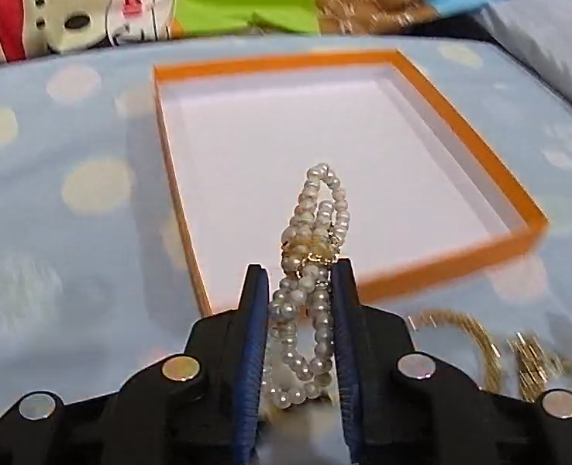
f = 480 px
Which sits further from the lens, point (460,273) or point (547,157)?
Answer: point (547,157)
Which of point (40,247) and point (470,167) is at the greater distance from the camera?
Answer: point (470,167)
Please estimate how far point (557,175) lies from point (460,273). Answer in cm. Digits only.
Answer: 15.3
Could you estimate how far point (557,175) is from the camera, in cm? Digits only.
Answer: 33.5
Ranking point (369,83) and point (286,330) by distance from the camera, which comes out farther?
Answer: point (369,83)
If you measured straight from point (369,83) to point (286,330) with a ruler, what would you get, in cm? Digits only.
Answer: 30.7
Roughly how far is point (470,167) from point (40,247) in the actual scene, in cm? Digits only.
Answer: 28.5
